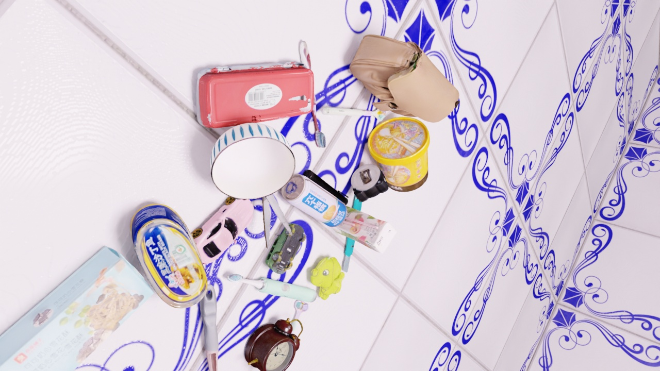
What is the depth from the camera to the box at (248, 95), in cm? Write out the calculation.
Opposite edges: (197, 99), (313, 90)
Physical size parallel to the image plane ≈ 17.2 cm
Size in the image = sqrt((313 - 197)^2 + (99 - 90)^2) = 116 px
Focal length ≈ 470 px
Depth = focal length * physical size / size in the image = 470 * 17.2 / 116 = 69.7 cm
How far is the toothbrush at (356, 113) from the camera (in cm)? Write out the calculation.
Opposite edges: (320, 108), (385, 116)
Physical size parallel to the image plane ≈ 12.1 cm
Size in the image = sqrt((385 - 320)^2 + (116 - 108)^2) = 65 px
Depth = focal length * physical size / size in the image = 470 * 12.1 / 65 = 87.5 cm
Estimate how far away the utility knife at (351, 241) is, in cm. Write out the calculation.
Opposite edges: (358, 199), (344, 272)
Physical size parallel to the image plane ≈ 15.4 cm
Size in the image = sqrt((358 - 344)^2 + (272 - 199)^2) = 74 px
Depth = focal length * physical size / size in the image = 470 * 15.4 / 74 = 97.8 cm
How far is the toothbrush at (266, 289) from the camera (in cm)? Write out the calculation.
Opposite edges: (226, 276), (317, 297)
Physical size parallel to the image plane ≈ 16.4 cm
Size in the image = sqrt((317 - 226)^2 + (297 - 276)^2) = 93 px
Depth = focal length * physical size / size in the image = 470 * 16.4 / 93 = 82.9 cm
